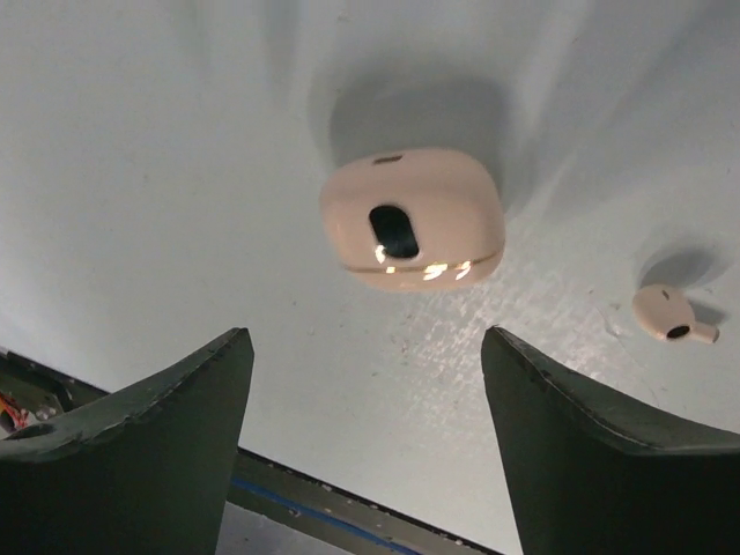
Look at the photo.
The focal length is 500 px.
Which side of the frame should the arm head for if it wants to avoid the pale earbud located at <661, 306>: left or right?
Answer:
left
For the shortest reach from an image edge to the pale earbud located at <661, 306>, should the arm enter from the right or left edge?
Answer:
right
